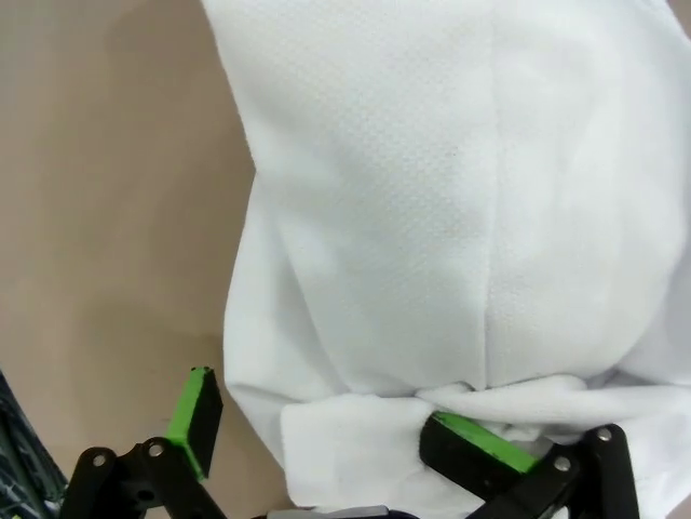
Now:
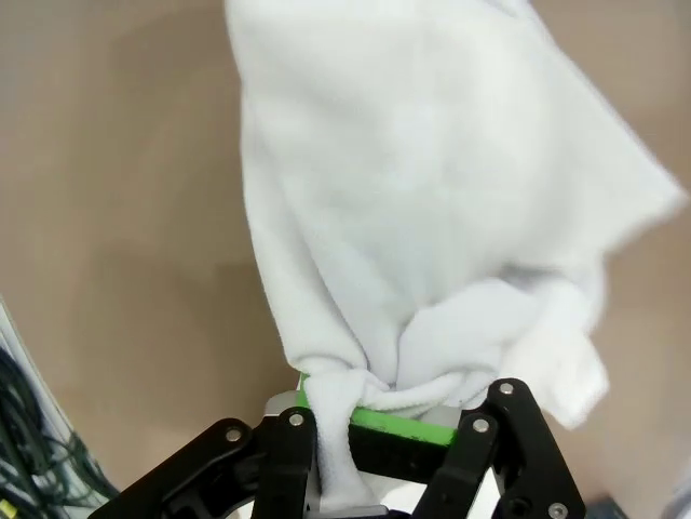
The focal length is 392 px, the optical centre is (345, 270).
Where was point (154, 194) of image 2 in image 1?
[151, 243]
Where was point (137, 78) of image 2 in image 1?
[127, 82]
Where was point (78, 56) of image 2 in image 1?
[58, 56]
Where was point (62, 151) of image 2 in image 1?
[40, 179]
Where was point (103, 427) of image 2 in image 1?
hidden
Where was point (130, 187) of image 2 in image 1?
[120, 232]
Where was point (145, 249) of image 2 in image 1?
[142, 313]
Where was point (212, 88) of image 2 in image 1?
[227, 95]
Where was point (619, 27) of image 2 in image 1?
out of view
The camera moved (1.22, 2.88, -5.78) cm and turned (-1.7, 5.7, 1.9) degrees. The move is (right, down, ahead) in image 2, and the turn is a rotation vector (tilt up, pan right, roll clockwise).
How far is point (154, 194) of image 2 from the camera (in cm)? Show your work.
Match in image 1: (151, 243)
Lens distortion: too large to triangulate
Depth ≈ 19.0 cm
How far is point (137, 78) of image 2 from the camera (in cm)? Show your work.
Match in image 1: (127, 82)
Lens distortion: too large to triangulate
Depth ≈ 16.8 cm
